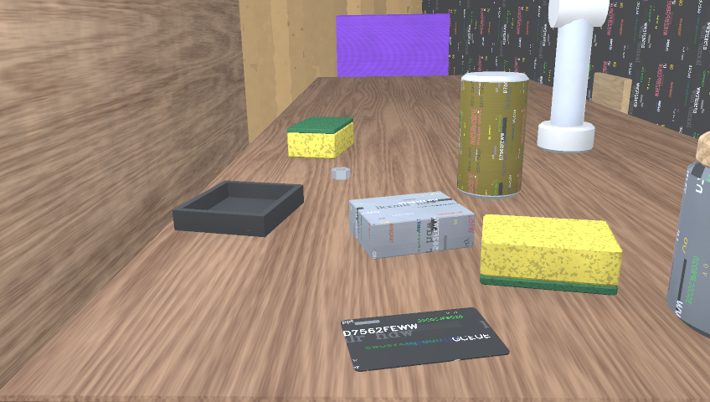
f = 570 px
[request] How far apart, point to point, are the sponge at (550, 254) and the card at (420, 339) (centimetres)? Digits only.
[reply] 11.3
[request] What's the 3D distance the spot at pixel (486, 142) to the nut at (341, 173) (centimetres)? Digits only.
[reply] 17.8
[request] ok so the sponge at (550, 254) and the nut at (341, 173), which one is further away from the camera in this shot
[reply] nut
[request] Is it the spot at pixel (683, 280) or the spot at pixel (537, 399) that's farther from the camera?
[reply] spot at pixel (683, 280)
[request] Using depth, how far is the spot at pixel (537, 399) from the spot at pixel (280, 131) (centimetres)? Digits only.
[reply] 76.1
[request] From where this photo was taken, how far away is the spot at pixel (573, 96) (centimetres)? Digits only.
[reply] 76.1
